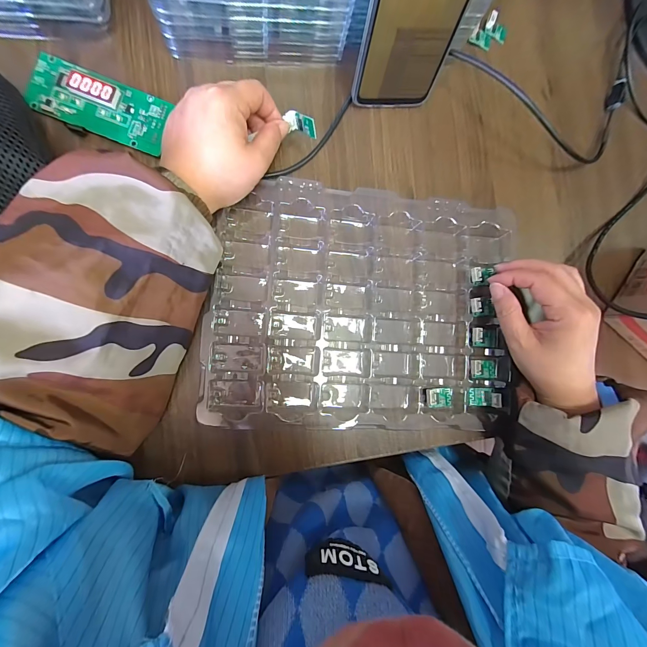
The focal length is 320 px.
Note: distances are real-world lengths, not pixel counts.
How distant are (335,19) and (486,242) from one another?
24.0 centimetres

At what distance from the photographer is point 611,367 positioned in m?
0.354

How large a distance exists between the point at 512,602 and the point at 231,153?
312 mm

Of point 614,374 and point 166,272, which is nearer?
point 166,272

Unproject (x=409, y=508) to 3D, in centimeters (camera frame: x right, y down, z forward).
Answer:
(6.5, 13.8, 23.8)

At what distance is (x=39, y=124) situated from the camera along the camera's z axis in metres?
0.253

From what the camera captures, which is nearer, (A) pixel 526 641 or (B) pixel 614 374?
(A) pixel 526 641

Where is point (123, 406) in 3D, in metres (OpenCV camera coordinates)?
(-0.138, 0.057, 0.219)

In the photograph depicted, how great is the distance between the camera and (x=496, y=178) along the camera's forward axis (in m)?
0.326

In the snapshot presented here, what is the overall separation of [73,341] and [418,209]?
28.7 cm

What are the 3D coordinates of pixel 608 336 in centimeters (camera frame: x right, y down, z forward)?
(30.6, 1.4, 34.2)

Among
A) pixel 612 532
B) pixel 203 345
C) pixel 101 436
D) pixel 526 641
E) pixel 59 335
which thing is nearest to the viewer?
pixel 526 641

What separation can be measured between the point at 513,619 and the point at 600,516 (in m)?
0.169

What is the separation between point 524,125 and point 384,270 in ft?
0.736

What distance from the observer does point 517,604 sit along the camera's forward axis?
158 millimetres

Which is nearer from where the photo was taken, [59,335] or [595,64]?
[59,335]

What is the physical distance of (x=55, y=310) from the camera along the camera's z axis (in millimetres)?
182

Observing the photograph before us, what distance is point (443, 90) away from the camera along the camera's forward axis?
319 millimetres

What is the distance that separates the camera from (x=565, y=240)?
1.099 feet

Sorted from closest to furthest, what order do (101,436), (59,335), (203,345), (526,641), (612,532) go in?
(526,641)
(59,335)
(101,436)
(203,345)
(612,532)

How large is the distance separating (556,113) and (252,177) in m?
0.332

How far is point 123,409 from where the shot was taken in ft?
0.721

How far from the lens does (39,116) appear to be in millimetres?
252
